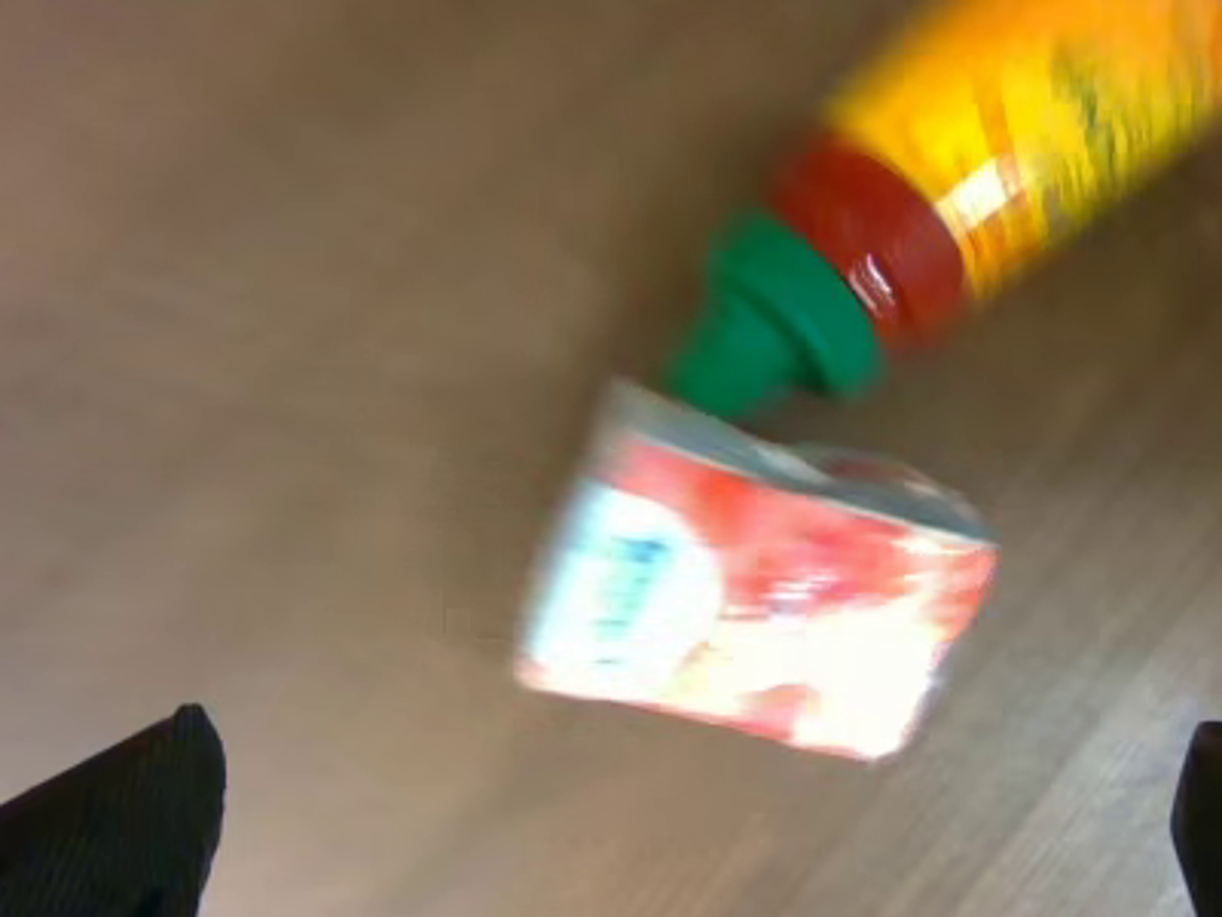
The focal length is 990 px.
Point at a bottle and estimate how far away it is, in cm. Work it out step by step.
Pixel: (1131, 1)
Endpoints: (929, 5), (1092, 215)
Size in the image = √((1092 − 929)² + (215 − 5)²) = 266 px
Physical size ≈ 5.1 cm
Distance = focal length × physical size ÷ size in the image = 990 × 5.1 ÷ 266 = 19.0 cm
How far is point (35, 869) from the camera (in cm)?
7.0
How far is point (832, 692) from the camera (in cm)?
17.4
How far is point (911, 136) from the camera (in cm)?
18.0
